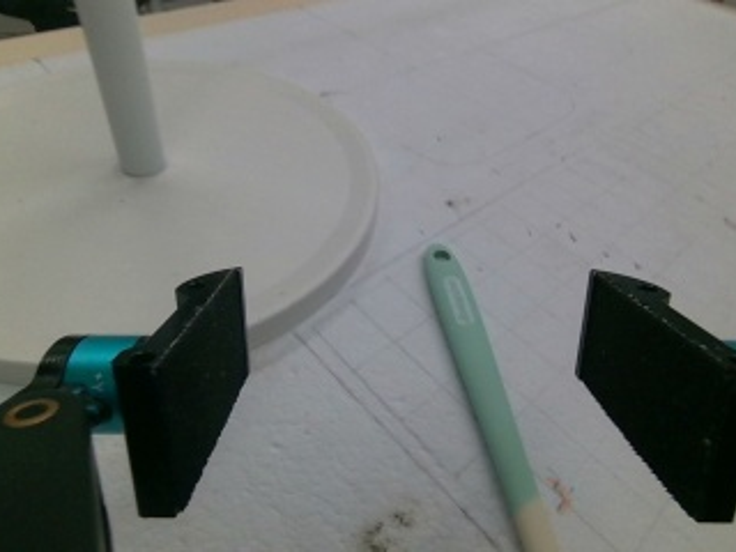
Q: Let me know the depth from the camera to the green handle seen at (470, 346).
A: 17.9 centimeters
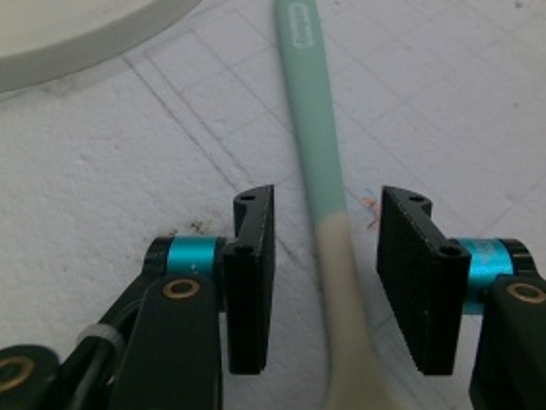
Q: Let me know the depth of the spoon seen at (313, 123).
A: 13.1 centimeters
